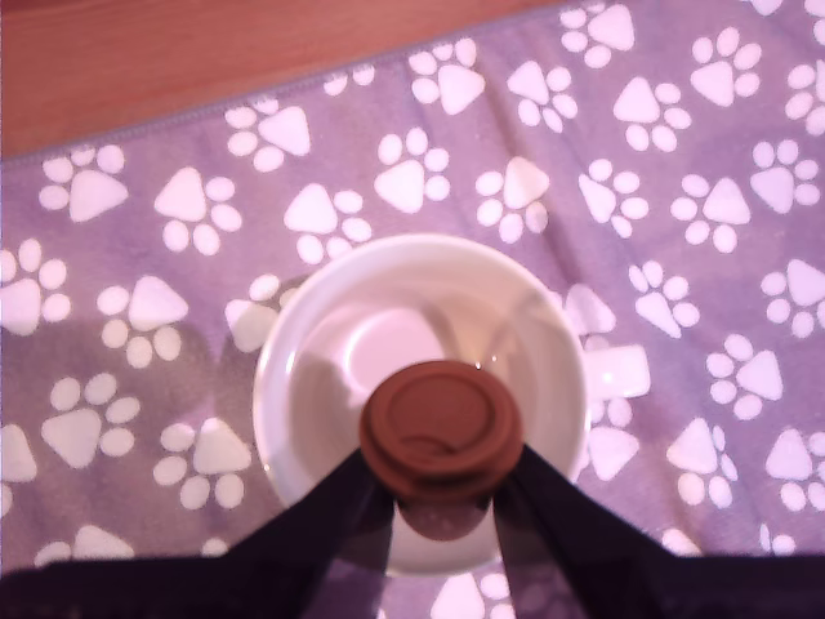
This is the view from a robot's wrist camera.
Prompt: Verify: width of the brown coffee capsule > 1 centimetre?
Response: yes

Prompt: Who's farther from the camera here, the brown coffee capsule or the white mug?
Response: the white mug

